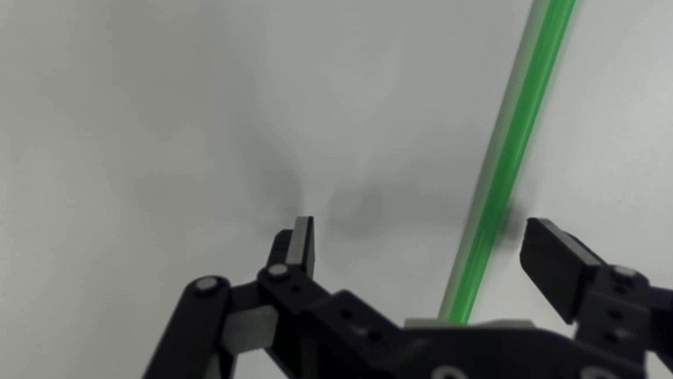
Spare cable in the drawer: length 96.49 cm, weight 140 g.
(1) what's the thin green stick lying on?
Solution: a plain whitish surface
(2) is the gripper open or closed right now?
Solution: open
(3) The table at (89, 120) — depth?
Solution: 15.6 centimetres, roughly.
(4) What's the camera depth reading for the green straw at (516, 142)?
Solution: Maybe 15.2 centimetres.
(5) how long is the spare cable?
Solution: 96.49 cm
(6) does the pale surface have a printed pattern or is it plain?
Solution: plain, just soft shadows
